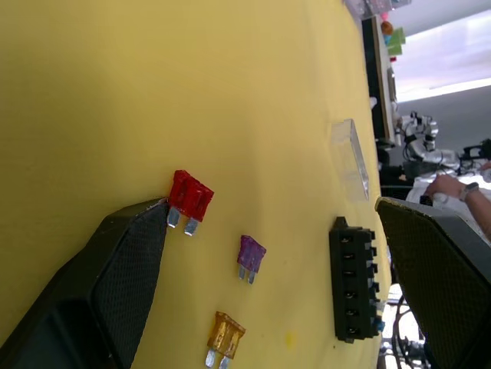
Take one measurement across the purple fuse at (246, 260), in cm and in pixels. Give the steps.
Actual span ≈ 1.8 cm
Edges: (240, 278), (255, 240)
Apparent span = sqrt((255 - 240)^2 + (278 - 240)^2) = 41 px
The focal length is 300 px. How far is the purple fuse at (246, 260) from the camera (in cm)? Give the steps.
Depth = focal length * actual span / apparent span = 300 * 1.8 / 41 = 13.2 cm
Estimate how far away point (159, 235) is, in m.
0.087
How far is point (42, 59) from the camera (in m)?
0.069
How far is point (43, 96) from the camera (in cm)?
6.8
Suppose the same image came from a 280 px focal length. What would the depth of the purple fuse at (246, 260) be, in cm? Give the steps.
Depth = focal length * actual span / apparent span = 280 * 1.8 / 41 = 12.3 cm
